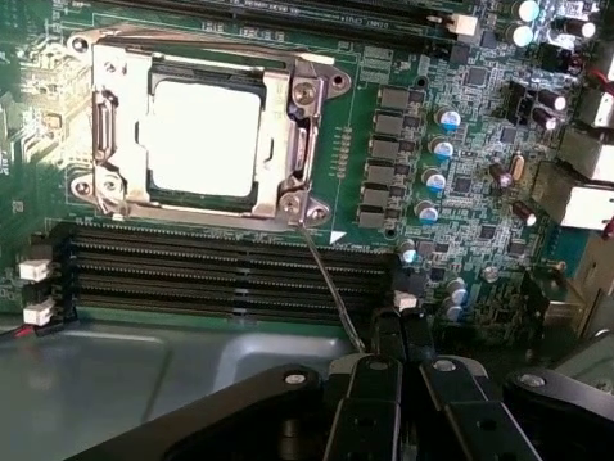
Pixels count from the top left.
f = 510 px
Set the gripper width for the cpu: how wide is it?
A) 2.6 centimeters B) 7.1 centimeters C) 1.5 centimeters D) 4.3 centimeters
D
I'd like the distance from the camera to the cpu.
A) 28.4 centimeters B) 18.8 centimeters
B
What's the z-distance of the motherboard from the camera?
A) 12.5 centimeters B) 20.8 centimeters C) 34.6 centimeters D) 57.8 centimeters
B
